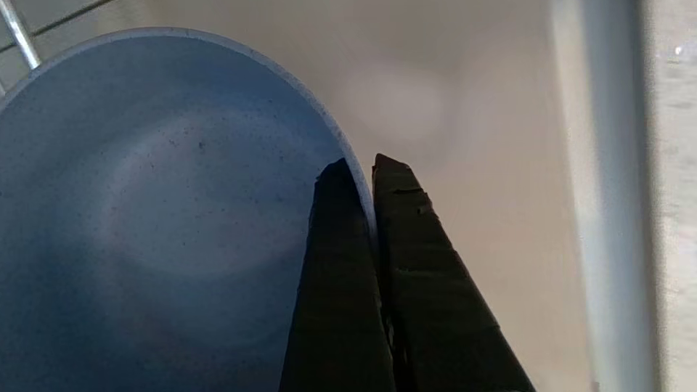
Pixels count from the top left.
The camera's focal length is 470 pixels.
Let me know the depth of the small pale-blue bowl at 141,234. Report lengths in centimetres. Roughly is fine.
Looks like 16cm.

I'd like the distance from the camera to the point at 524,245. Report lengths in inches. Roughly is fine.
It's roughly 10in from the lens.

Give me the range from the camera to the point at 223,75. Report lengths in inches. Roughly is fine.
It's 5in away.

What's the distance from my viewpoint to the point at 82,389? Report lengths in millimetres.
The camera is 138mm from the point at 82,389.

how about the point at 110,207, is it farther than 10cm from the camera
yes

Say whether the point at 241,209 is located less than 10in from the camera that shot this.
yes

